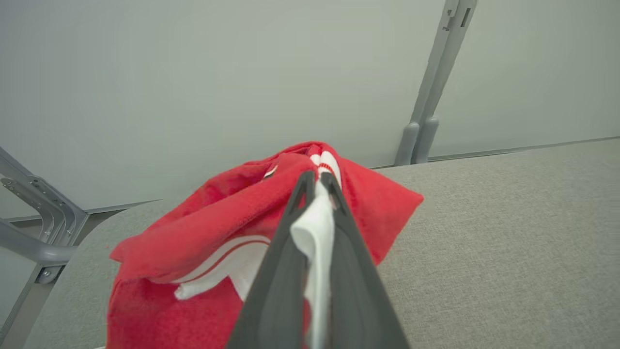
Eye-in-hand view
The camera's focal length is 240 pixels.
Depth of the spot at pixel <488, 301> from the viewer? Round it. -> Roughly 21cm.
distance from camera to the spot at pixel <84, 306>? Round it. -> Roughly 23cm.
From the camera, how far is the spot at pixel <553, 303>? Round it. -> Roughly 21cm.
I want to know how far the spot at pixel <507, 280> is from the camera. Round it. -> Roughly 22cm.
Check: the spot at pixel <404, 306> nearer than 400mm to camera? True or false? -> True.
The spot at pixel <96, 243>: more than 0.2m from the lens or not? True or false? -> True.
